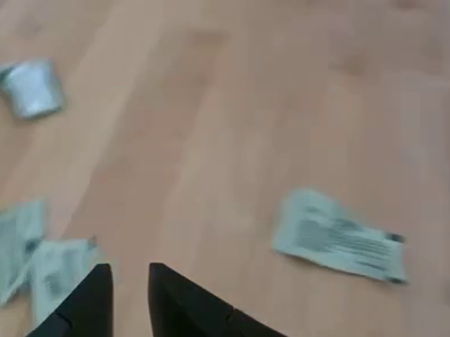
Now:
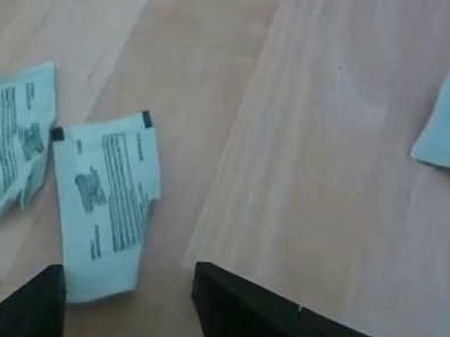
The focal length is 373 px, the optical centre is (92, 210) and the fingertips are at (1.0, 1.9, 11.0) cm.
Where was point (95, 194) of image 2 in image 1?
[56, 288]
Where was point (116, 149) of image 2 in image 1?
[71, 260]
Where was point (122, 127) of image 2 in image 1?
[74, 247]
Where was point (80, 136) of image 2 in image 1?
[49, 252]
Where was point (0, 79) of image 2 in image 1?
[7, 211]
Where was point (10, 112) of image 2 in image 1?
[14, 233]
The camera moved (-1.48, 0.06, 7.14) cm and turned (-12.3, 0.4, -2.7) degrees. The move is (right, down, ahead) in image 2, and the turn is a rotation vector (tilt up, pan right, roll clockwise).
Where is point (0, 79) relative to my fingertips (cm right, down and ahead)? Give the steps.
Same point in image 1: (7, 211)
Lens distortion: small
Corrected for the turn = (7, 211) rotated by (12.3, -0.4, 2.7) degrees = (4, 125)
Disparity in y = 125 − 79 = 46 px
Pixels from centre = 125 − 210 = -85 px
Depth = (focal length × move down − pixels from centre × move ahead) / disparity = (373 × 0.06 − (-85) × 7.14) / 46 = (22.38 − (-606.9)) / 46 = 629.28 / 46 = 13.7 cm
Right of the camera = (x − centre x) × depth / focal length = (0 − 92) × 13.7 / 373 = -3.4 cm
Down from the camera = (y − centre y) × depth / focal length = (79 − 210) × 13.7 / 373 = -4.8 cm
Offset = (right, down, depth) − fingertips = (-3.4, -4.8, 13.7) − (1.0, 1.9, 11.0) = (-4.4, -6.7, 2.7) cm
Would closing now pinch that exact spot? no
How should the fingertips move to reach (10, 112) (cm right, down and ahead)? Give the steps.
Same point in image 1: (14, 233)
Lens distortion: small
Corrected for the turn = (14, 233) rotated by (12.3, -0.4, 2.7) degrees = (11, 149)
Disparity in y = 149 − 112 = 37 px
Pixels from centre = 149 − 210 = -61 px
Depth = (focal length × move down − pixels from centre × move ahead) / disparity = (373 × 0.06 − (-61) × 7.14) / 37 = (22.38 − (-435.54)) / 37 = 457.92 / 37 = 12.4 cm
Right of the camera = (x − centre x) × depth / focal length = (10 − 92) × 12.4 / 373 = -2.7 cm
Down from the camera = (y − centre y) × depth / focal length = (112 − 210) × 12.4 / 373 = -3.3 cm
Offset = (right, down, depth) − fingertips = (-2.7, -3.3, 12.4) − (1.0, 1.9, 11.0) = (-3.7, -5.2, 1.4) cm
Would closing now pinch that exact spot? no
